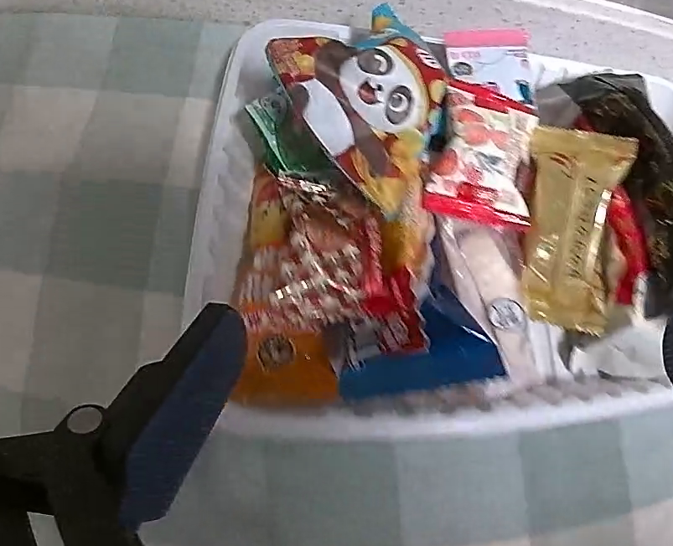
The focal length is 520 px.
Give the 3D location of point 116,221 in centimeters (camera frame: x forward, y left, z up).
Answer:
(25.5, 11.7, 2.1)

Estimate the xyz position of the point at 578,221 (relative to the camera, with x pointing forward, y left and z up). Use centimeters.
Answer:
(23.5, -11.8, 2.3)

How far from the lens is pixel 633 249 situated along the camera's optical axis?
0.229 m

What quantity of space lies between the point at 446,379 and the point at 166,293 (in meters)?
0.135

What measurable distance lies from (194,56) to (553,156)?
0.220 metres

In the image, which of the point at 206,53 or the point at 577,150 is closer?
the point at 577,150

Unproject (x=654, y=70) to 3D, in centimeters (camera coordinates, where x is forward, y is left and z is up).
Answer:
(32.5, -24.4, 15.2)

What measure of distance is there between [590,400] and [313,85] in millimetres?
206

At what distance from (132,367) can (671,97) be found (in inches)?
15.15

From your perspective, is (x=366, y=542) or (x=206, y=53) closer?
(x=366, y=542)

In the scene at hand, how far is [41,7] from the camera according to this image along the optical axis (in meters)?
0.288

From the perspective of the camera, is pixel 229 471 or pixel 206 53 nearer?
pixel 229 471

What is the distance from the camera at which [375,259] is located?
0.711 ft

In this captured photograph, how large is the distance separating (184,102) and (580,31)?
26.4cm

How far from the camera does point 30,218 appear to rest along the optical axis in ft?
0.817

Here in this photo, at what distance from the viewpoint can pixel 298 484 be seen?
0.720ft

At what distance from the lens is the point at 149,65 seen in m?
0.287

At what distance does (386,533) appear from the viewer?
0.701 ft

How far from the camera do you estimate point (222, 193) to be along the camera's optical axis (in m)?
0.248

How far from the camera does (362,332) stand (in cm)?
21.4

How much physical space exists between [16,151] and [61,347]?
12.2 cm
